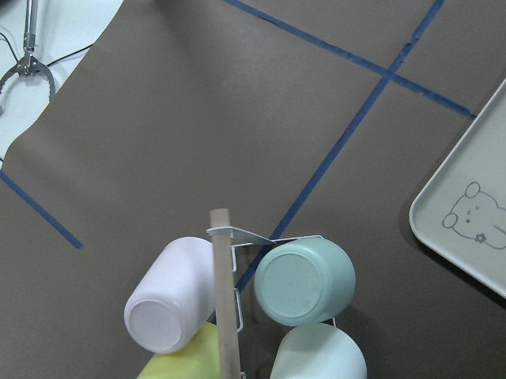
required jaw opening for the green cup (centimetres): 7.9
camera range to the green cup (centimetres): 25.7
